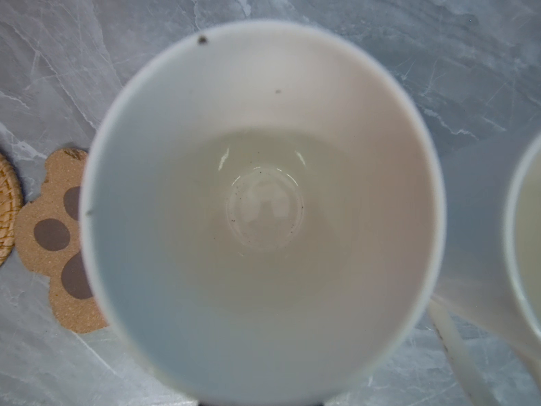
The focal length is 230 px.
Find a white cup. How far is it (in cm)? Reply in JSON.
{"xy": [259, 315], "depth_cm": 8.2}
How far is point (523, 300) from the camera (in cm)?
6.5
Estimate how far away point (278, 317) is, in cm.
8.1
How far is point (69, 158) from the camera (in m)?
0.163
